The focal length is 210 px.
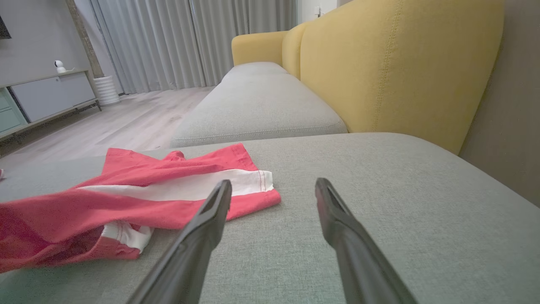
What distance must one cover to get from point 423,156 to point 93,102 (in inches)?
130.76

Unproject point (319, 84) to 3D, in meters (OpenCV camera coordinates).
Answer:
(0.231, -0.401, 0.978)

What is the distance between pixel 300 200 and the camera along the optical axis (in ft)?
0.82

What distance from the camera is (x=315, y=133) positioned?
0.60 meters

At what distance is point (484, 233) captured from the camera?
0.650ft

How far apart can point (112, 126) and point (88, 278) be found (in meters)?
2.28

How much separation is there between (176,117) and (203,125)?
5.274ft

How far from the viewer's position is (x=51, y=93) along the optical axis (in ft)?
6.34

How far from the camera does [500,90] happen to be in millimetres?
477

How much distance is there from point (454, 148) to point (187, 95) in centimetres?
309.4

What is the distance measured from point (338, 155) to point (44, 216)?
1.213 ft

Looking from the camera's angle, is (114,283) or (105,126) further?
(105,126)

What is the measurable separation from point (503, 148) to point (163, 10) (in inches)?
158.41

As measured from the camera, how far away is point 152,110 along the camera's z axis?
234.5cm

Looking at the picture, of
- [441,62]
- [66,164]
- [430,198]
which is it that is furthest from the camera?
[441,62]

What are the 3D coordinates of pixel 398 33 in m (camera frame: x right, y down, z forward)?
(0.284, -0.301, 0.446)

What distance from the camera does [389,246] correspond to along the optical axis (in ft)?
0.63

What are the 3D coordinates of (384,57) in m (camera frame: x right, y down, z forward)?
(0.269, -0.263, 0.482)

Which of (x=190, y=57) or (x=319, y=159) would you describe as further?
(x=190, y=57)

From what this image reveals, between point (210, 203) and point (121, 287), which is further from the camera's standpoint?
point (121, 287)

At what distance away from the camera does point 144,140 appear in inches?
60.89

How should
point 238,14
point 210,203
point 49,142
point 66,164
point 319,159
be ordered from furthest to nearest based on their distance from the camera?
point 238,14 → point 49,142 → point 66,164 → point 319,159 → point 210,203

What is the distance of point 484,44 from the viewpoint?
1.450 ft
